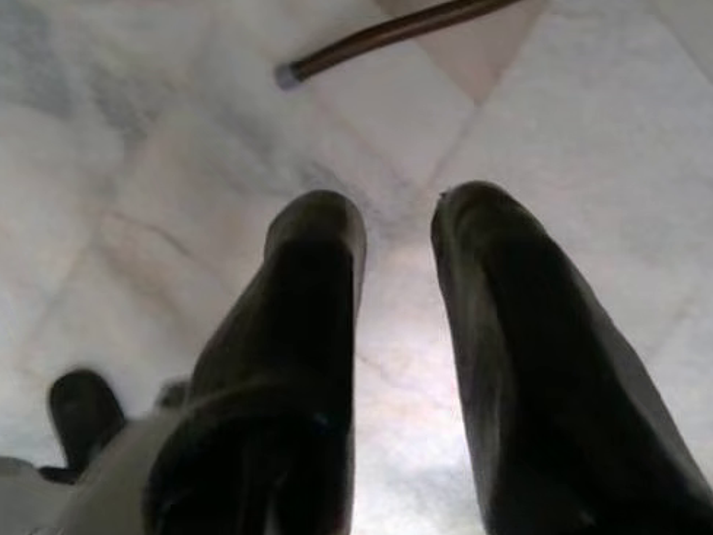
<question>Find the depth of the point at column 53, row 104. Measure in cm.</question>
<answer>65.7 cm</answer>
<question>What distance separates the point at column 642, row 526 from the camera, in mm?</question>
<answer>76 mm</answer>
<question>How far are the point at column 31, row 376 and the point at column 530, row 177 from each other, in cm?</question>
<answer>59.1 cm</answer>
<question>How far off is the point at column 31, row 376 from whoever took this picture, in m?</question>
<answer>0.658 m</answer>
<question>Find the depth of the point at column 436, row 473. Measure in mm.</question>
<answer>682 mm</answer>
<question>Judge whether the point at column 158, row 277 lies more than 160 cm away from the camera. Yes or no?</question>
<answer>no</answer>
